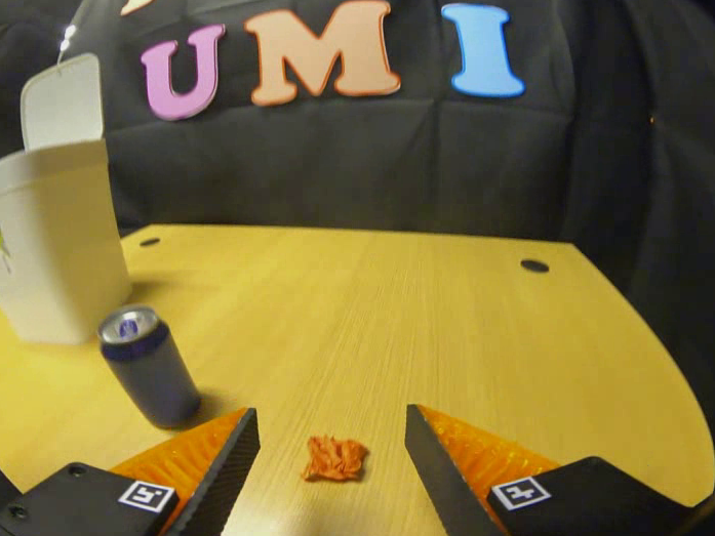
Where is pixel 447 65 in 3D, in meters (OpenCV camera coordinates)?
(0.218, -0.536, 0.633)

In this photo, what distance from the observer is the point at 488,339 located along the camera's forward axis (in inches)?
14.81

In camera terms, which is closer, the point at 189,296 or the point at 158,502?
the point at 158,502

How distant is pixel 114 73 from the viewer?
2.054ft

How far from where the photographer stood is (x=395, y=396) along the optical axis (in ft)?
0.963

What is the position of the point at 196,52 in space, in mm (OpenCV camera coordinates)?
(-411, -679, 661)

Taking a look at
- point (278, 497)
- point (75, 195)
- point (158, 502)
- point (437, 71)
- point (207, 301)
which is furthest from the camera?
point (437, 71)

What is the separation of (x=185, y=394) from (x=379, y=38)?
861 millimetres

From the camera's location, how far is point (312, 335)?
1.287 ft

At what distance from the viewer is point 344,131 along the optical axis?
0.743 m

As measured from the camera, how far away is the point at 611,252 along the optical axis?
74.6 centimetres

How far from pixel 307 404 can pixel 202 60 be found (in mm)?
946

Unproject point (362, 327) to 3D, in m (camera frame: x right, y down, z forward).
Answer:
(0.007, 0.082, 0.408)

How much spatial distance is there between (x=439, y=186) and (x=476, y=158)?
0.119m

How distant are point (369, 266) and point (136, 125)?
80.0 cm

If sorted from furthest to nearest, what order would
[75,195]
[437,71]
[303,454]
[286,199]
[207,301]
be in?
[286,199], [437,71], [207,301], [75,195], [303,454]

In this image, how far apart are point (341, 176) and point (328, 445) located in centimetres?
69.7

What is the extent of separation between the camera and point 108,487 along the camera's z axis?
0.183ft

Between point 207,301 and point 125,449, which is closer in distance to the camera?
point 125,449

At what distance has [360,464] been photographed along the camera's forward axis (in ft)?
0.695

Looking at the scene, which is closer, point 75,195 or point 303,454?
point 303,454

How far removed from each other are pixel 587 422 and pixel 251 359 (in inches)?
14.18

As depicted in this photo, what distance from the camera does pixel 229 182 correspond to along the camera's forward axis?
0.834 m
